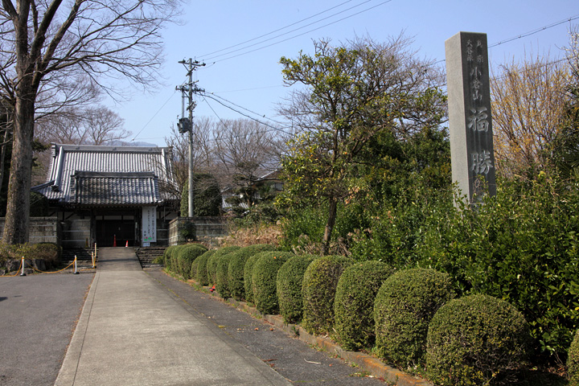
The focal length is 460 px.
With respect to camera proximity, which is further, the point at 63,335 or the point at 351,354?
the point at 63,335

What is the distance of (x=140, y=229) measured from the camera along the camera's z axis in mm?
31203

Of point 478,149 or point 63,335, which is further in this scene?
point 63,335

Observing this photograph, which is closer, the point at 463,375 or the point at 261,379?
the point at 463,375

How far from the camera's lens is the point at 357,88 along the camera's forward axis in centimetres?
930

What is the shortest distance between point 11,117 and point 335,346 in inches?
952

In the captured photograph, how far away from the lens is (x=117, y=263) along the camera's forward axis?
23.5 meters

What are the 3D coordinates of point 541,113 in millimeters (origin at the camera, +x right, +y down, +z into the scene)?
(7572, -2379, 13820)

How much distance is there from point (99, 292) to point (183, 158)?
26492 mm

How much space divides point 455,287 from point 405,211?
7.02 feet

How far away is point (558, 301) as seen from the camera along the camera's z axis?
4121mm

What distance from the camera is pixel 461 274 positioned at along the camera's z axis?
5020 mm

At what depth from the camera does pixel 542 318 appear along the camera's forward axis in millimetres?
4207

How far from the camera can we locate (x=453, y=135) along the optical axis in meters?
6.29

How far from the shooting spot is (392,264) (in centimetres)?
672

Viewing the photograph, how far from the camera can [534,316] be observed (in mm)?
4395

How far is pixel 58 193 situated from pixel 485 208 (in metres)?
30.6

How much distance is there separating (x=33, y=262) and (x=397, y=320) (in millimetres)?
18263

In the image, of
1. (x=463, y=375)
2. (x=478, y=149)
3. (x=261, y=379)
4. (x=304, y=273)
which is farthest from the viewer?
(x=304, y=273)

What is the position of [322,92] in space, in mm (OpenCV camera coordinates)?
(659, -1993, 9086)

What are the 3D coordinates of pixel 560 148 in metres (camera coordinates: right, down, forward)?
(5.55, -0.91, 9.43)

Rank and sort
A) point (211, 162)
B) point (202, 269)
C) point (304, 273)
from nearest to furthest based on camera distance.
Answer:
point (304, 273)
point (202, 269)
point (211, 162)

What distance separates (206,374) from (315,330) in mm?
1938
